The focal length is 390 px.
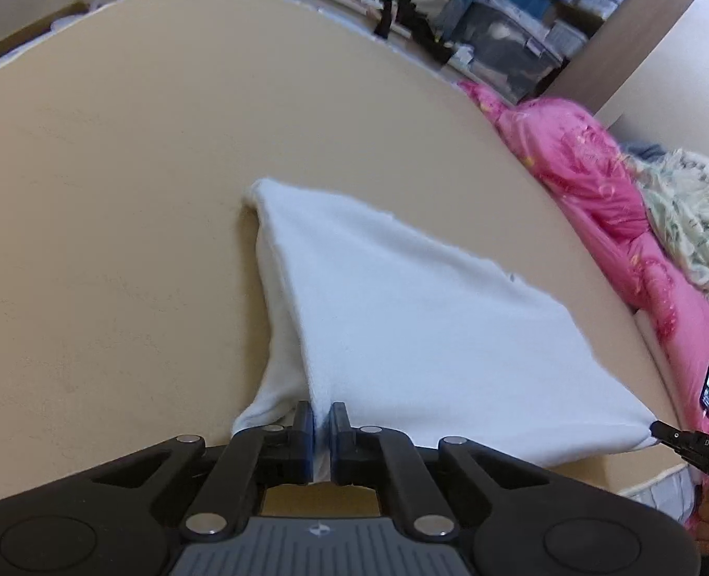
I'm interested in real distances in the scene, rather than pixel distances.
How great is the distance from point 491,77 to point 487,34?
0.27 m

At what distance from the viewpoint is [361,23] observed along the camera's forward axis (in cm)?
163.7

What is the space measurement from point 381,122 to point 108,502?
2.126 ft

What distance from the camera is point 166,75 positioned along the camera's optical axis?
1.210 feet

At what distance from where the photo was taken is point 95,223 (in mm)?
209

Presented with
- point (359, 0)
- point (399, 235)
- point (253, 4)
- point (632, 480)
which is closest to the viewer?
point (399, 235)

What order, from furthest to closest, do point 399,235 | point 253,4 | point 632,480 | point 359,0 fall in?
point 359,0
point 253,4
point 632,480
point 399,235

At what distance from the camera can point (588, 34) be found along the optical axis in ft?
5.71

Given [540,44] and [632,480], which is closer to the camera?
[632,480]

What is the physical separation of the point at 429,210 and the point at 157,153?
1.079 feet

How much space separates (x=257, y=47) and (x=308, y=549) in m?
0.72

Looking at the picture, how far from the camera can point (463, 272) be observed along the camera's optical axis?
363 mm

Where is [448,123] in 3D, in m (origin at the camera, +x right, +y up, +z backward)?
(0.238, 0.409, -0.890)

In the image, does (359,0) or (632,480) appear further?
(359,0)

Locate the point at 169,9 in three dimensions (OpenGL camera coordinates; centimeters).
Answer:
(-33.2, 54.0, -53.6)

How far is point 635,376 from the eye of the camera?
0.68m

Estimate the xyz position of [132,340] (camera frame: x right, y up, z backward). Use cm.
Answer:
(-11.8, -2.7, -18.2)

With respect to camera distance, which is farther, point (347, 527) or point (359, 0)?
point (359, 0)

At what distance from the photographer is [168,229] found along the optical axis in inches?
9.44

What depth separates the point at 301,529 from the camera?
57 mm

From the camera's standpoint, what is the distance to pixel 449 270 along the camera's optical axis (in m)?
0.35

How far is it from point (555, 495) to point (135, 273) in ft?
0.75

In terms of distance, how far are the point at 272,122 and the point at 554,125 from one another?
1.18 metres
